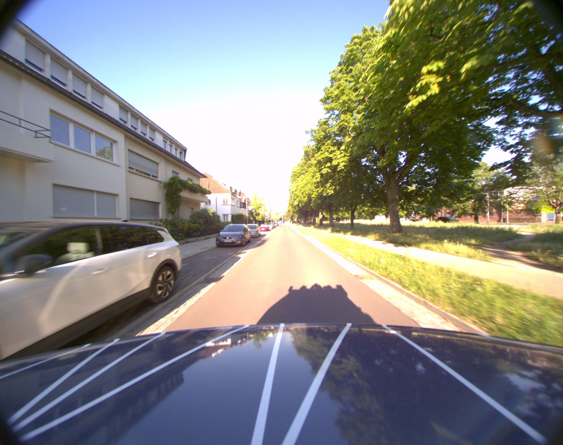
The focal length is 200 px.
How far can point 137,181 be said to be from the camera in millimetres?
13231

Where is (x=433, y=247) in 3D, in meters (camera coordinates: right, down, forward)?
(6.25, 0.94, 8.20)

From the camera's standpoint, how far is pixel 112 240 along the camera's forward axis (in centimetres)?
307

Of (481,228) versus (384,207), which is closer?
(481,228)

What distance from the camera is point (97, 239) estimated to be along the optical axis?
2861mm

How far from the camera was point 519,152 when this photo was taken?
26.2ft

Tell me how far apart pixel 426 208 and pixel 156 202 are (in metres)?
52.2

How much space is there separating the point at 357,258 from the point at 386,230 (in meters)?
9.40

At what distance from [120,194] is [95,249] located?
11475mm

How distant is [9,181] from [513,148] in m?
19.4

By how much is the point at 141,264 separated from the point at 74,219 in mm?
9017

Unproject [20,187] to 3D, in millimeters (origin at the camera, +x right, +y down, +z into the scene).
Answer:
(-9626, -1372, 7271)

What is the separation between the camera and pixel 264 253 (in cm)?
1062

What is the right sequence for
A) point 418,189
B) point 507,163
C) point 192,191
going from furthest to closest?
1. point 192,191
2. point 418,189
3. point 507,163

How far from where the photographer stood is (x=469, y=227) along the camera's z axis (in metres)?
13.1

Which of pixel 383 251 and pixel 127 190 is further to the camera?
pixel 127 190

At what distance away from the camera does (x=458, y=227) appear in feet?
44.6

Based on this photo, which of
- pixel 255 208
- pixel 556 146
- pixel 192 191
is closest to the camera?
pixel 556 146

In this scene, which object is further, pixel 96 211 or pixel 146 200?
pixel 146 200

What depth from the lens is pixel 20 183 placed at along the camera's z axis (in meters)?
7.28

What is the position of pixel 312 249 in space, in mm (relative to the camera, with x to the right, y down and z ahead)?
(1490, 1251, 10052)

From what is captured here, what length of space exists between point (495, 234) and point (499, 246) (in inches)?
161

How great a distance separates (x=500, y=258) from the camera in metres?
6.00
